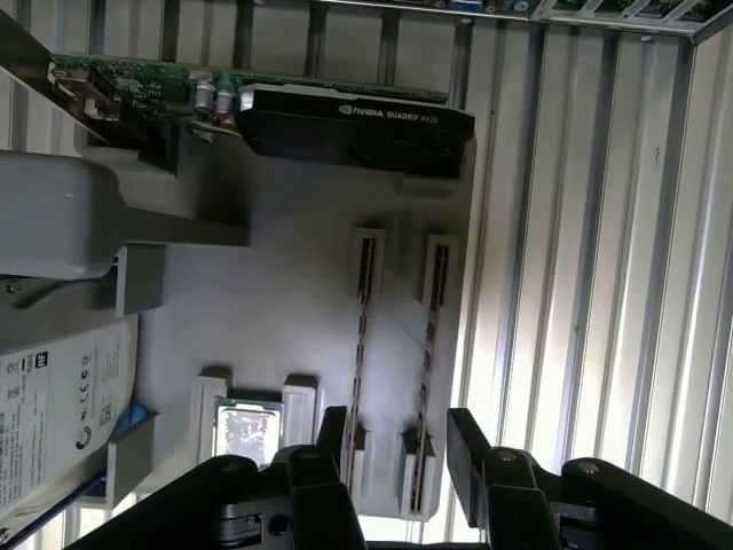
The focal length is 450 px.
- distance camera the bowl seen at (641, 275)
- I don't see the bowl anywhere in the frame.
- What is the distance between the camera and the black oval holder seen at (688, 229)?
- I can't see the black oval holder here.
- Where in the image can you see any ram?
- (432, 345)
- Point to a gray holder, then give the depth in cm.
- (288, 288), 24.1 centimetres
